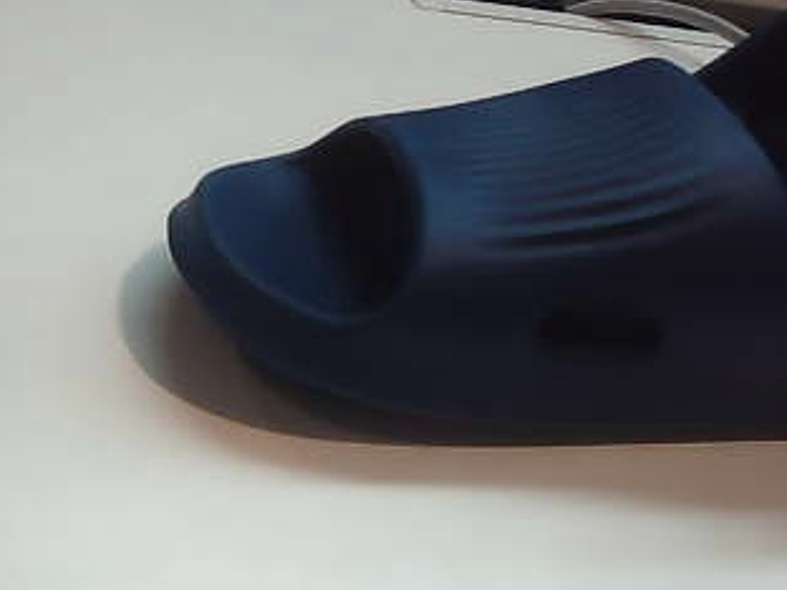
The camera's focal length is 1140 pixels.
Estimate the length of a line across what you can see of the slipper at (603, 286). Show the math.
True span ≈ 10.0 cm
Edge pixels: (602, 71), (605, 432)
Span in pixels = √((605 − 602)² + (432 − 71)²) = 361 px
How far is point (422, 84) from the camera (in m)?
0.47
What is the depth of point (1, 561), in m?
0.24
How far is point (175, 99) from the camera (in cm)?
41.8
